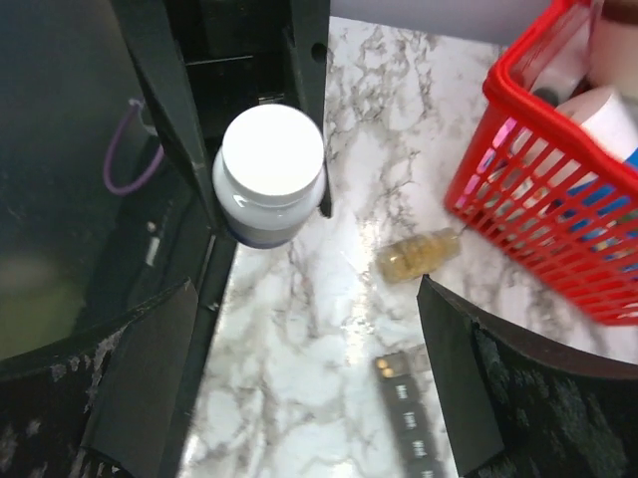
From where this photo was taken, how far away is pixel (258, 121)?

0.148 meters

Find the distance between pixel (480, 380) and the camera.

0.091 meters

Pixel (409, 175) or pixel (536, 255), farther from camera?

Pixel (409, 175)

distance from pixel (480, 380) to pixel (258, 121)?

0.114 meters

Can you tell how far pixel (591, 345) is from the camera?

0.478 meters

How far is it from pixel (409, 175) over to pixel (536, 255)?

0.194 meters

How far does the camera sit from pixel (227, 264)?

0.487 meters

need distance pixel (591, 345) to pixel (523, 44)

0.370 meters

